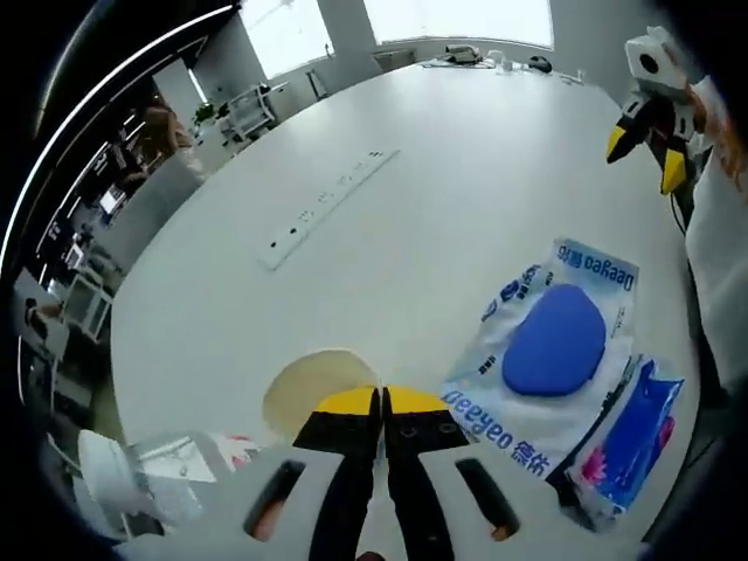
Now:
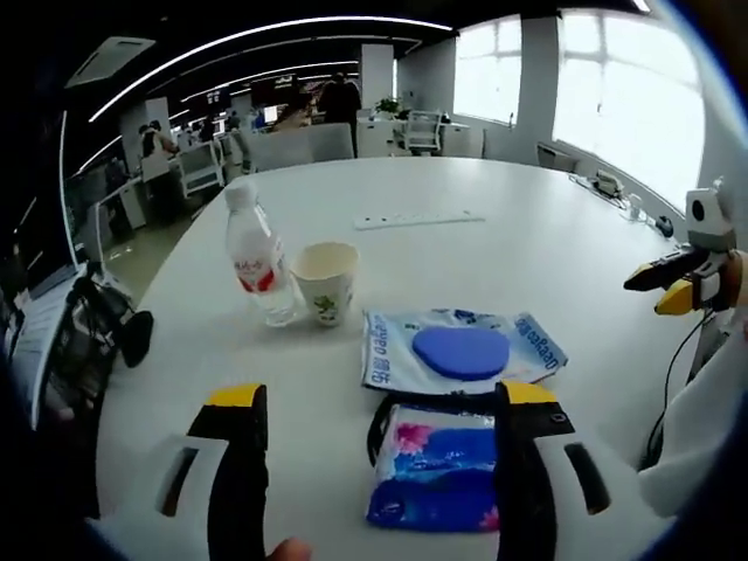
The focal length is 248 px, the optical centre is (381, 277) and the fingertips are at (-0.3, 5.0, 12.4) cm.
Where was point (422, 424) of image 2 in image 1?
[593, 451]
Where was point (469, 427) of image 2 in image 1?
[623, 407]
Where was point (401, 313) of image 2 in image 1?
[460, 360]
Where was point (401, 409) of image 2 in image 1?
[573, 464]
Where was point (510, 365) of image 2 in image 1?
[603, 315]
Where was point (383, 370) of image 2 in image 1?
[530, 457]
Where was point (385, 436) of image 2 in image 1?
[581, 494]
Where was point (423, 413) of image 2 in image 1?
[588, 443]
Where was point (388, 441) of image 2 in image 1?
[586, 492]
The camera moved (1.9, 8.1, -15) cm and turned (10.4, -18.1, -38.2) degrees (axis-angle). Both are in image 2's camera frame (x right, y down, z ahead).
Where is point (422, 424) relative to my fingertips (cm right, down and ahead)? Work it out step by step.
In image 1: (593, 451)
Lens distortion: too large to triangulate
Estimated depth: about 17.4 cm
Right of the camera: about 3.3 cm
Down from the camera: about 12.0 cm
Offset = (right, down, depth) - fingertips = (3.3, 12.0, 17.4) - (-0.3, 5.0, 12.4) = (3.6, 7.0, 5.0) cm
Between the fingers? no
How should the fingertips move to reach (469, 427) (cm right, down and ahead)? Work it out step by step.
In image 1: (623, 407)
Lens distortion: too large to triangulate
Estimated depth: about 17.1 cm
Right of the camera: about 7.4 cm
Down from the camera: about 12.6 cm
Offset = (right, down, depth) - fingertips = (7.4, 12.6, 17.1) - (-0.3, 5.0, 12.4) = (7.7, 7.6, 4.7) cm
Between the fingers? no
